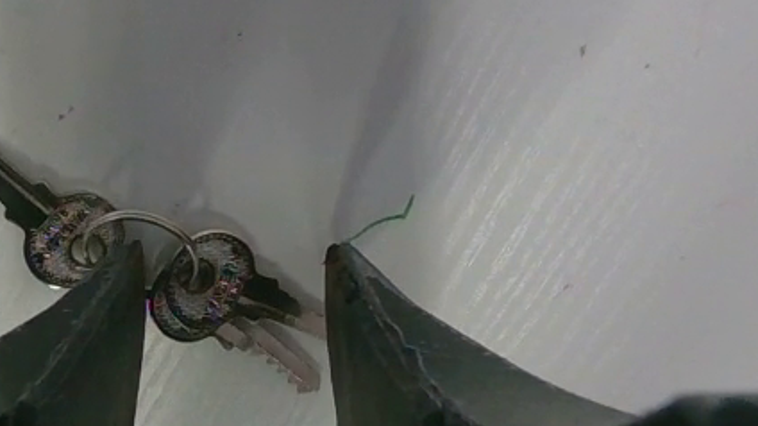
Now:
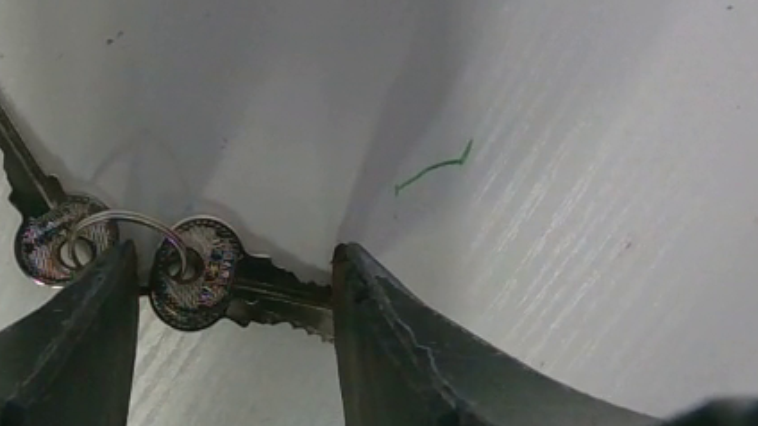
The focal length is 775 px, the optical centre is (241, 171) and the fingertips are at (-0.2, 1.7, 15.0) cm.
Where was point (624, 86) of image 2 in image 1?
[554, 140]
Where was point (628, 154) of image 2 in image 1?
[561, 203]
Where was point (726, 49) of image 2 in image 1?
[646, 103]
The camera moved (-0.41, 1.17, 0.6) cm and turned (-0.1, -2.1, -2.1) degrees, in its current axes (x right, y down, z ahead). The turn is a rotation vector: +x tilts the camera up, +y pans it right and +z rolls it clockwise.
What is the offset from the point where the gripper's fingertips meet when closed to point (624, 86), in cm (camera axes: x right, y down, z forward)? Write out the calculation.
In image 1: (554, 140)
Lens distortion: small
Corrected for the turn = (554, 140) rotated by (0.1, 2.1, 2.1) degrees = (589, 150)
Shift in y = 150 - 86 = 64 px
Pixels from centre = 150 - 171 = -21 px
Depth = (focal length * move down - pixels from centre * move ahead) / shift = (775 * 1.17 - (-21) * 0.6) / 64 = (906.75 - (-12.6)) / 64 = 919.35 / 64 = 14.4 cm
Right of the camera = (x - centre x) * depth / focal length = (624 - 241) * 14.4 / 775 = 7.1 cm
Down from the camera = (y - centre y) * depth / focal length = (86 - 171) * 14.4 / 775 = -1.6 cm
Offset = (right, down, depth) - fingertips = (7.1, -1.6, 14.4) - (-0.2, 1.7, 15.0) = (7.3, -3.3, -0.6) cm
Would closing now pinch that exact spot? no
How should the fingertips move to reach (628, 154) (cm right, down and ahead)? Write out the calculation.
In image 1: (561, 203)
Lens distortion: small
Corrected for the turn = (561, 203) rotated by (0.1, 2.1, 2.1) degrees = (593, 215)
Shift in y = 215 - 154 = 61 px
Pixels from centre = 215 - 171 = 44 px
Depth = (focal length * move down - pixels from centre * move ahead) / shift = (775 * 1.17 - 44 * 0.6) / 61 = (906.75 - 26.4) / 61 = 880.35 / 61 = 14.4 cm
Right of the camera = (x - centre x) * depth / focal length = (628 - 241) * 14.4 / 775 = 7.2 cm
Down from the camera = (y - centre y) * depth / focal length = (154 - 171) * 14.4 / 775 = -0.3 cm
Offset = (right, down, depth) - fingertips = (7.2, -0.3, 14.4) - (-0.2, 1.7, 15.0) = (7.4, -2.0, -0.6) cm
Would closing now pinch that exact spot? no
